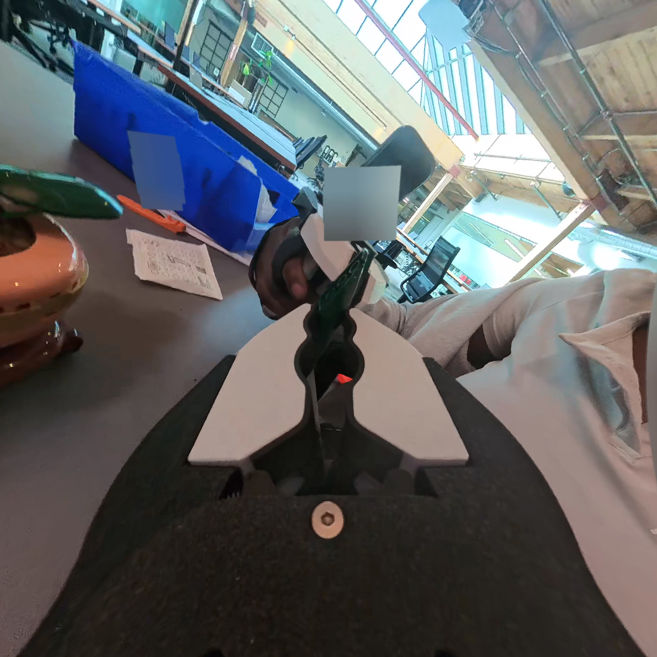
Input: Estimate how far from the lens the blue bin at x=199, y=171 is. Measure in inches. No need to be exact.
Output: 13
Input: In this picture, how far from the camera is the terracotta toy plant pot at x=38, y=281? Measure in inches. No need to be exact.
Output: 4
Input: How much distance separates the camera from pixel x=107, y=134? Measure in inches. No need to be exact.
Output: 14
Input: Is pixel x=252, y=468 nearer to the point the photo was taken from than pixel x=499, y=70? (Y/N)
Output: Y
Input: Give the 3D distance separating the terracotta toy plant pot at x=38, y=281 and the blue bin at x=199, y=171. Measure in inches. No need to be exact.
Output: 12
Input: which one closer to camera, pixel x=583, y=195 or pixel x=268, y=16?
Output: pixel x=583, y=195
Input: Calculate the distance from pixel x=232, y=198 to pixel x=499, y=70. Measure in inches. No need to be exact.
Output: 186
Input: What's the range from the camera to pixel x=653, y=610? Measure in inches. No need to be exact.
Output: 6
